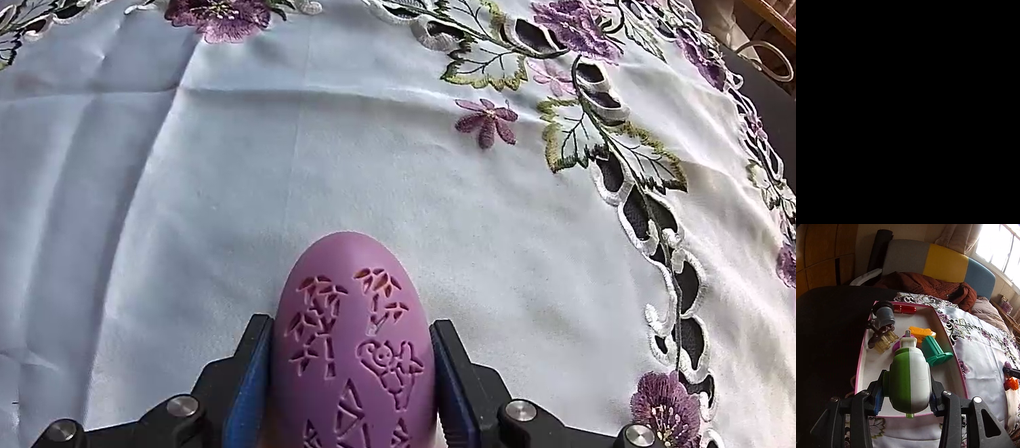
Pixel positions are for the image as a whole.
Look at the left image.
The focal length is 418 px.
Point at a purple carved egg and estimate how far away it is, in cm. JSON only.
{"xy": [353, 375], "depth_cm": 9.0}
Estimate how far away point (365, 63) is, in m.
0.17
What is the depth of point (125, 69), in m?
0.16
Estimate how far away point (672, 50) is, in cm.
22.5
